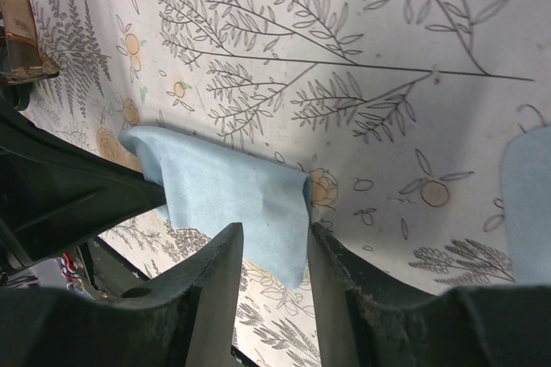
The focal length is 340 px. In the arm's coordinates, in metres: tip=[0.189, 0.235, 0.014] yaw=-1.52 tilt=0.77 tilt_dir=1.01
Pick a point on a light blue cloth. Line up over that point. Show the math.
Light blue cloth: pixel (226, 188)
Spot straight below the gripper: (289, 219)
Offset right in the image ≈ -0.040 m
Offset up in the image ≈ 0.004 m
Image right, in the arm's axes = (cos(yaw), sin(yaw)) = (cos(-1.52), sin(-1.52)) = (0.051, -0.999)
Image up, in the arm's axes = (-sin(yaw), cos(yaw)) = (0.999, 0.051)
Move = offset right * image right + offset up * image up = -0.040 * (0.051, -0.999) + 0.004 * (0.999, 0.051) = (0.002, 0.040) m
Target = tip + move = (0.189, 0.235) + (0.002, 0.040) = (0.191, 0.275) m
Length of the move = sqrt(0.002^2 + 0.040^2) = 0.040 m
Lined up before moving (within 0.02 m)? 0.040 >= 0.02, so no
